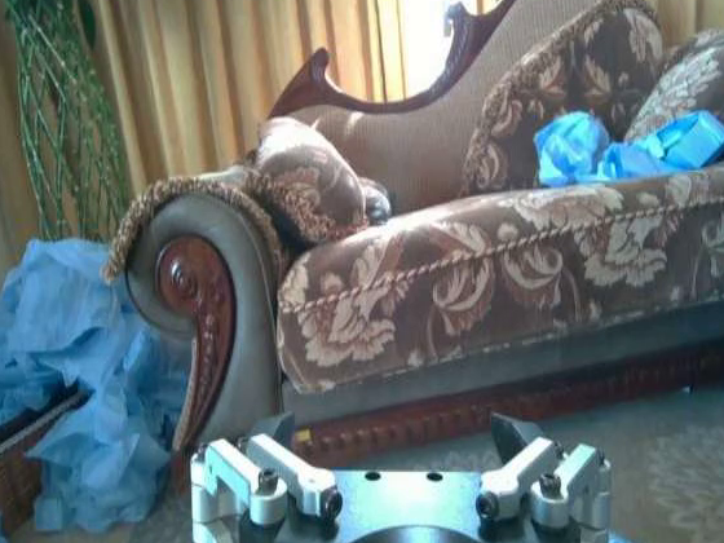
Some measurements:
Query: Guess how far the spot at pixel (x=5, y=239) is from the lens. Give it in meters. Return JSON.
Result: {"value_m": 2.006}
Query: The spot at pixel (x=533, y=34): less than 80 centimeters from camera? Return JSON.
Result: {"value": false}
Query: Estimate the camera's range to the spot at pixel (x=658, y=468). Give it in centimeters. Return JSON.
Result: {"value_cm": 93.4}
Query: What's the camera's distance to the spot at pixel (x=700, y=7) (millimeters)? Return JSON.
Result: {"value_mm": 2538}
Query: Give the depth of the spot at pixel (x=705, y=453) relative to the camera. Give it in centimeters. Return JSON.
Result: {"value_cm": 94.9}
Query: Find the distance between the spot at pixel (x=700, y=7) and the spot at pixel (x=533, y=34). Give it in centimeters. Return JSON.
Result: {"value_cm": 166.5}
